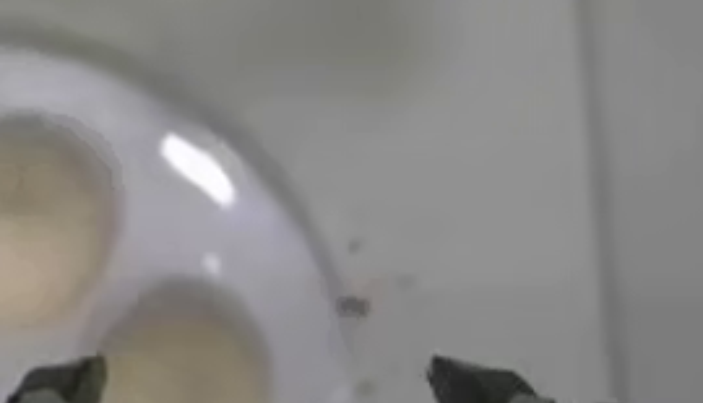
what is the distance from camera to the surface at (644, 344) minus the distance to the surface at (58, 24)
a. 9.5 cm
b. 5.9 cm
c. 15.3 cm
a.
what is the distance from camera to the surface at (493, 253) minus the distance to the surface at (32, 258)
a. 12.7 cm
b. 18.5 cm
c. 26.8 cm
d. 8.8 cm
d.
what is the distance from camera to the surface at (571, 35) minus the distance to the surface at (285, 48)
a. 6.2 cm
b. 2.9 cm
a.
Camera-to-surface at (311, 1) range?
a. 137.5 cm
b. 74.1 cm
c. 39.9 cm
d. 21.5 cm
c.
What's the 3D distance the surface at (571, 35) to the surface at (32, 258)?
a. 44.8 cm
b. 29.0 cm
b.
